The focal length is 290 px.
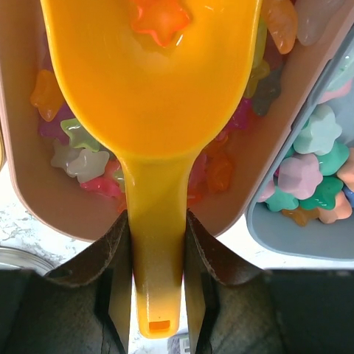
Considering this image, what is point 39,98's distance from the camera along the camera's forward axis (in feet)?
0.378

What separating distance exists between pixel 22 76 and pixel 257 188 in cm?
10.3

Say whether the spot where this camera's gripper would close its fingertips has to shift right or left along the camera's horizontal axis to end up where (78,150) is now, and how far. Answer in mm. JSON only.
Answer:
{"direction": "left", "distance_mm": 39}

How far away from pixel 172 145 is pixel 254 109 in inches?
1.92

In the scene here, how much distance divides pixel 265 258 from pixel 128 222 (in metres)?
0.157

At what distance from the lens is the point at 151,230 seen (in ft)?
0.350

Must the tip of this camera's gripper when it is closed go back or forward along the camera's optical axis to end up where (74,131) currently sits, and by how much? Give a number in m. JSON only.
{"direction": "back", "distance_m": 0.020}

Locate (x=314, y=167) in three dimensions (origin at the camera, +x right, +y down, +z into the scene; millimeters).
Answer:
(66, -4, 142)

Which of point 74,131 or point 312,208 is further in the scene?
point 312,208

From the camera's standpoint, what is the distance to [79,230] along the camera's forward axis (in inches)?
5.64

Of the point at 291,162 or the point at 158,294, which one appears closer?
the point at 158,294

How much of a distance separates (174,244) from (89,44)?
74 millimetres

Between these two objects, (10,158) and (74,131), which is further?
(74,131)

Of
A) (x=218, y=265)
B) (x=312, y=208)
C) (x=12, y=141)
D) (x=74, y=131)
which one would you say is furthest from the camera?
(x=312, y=208)

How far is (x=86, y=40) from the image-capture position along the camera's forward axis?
78 millimetres

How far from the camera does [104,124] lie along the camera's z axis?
0.085m

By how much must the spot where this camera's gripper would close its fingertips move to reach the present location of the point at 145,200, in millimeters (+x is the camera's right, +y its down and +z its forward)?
(-2, -13, -48)

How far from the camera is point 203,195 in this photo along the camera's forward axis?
0.158m

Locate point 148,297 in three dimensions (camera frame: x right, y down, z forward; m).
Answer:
(-0.012, 0.051, 0.121)

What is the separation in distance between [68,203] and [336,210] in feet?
0.478

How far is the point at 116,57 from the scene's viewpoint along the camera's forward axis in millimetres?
82

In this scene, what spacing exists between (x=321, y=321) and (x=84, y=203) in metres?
0.136

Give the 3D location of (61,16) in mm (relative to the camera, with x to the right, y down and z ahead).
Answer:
(-30, -42, 73)

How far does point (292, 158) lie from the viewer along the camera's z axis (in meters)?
0.141

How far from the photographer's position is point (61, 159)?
0.139m

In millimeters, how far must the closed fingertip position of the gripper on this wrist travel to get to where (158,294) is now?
40

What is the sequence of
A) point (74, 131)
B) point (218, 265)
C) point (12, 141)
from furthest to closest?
point (74, 131) → point (12, 141) → point (218, 265)
